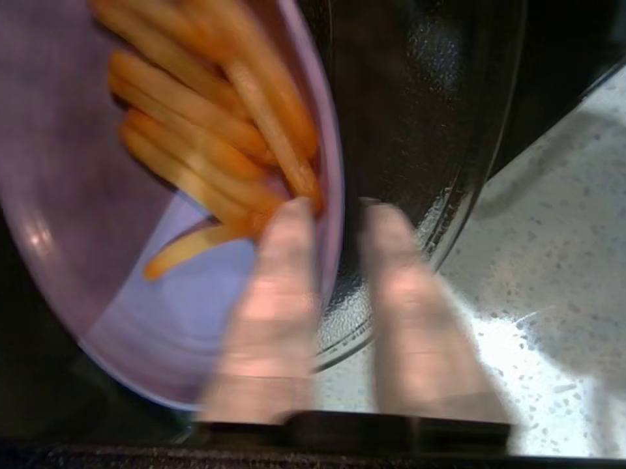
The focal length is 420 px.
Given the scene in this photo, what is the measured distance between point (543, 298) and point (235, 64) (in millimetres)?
149

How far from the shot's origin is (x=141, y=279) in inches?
7.62

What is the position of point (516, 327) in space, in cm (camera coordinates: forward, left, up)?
(18.1, -8.6, -4.0)

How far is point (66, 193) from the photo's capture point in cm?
19.6

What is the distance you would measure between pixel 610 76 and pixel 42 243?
0.241m

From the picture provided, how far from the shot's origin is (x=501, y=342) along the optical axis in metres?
0.185

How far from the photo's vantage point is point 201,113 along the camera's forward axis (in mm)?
154

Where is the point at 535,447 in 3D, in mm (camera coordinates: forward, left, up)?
(193, -101, -97)

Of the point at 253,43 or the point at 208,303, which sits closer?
the point at 253,43

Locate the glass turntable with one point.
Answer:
(432, 195)

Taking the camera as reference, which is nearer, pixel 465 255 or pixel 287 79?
pixel 287 79

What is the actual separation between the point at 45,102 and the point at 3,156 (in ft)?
0.102

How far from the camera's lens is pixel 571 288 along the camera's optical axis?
0.168 meters

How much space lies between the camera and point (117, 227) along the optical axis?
19.6 cm

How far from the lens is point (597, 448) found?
0.178 metres

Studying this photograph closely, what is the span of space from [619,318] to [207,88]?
178mm

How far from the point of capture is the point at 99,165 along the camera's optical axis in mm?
195

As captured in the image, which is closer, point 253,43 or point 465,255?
point 253,43
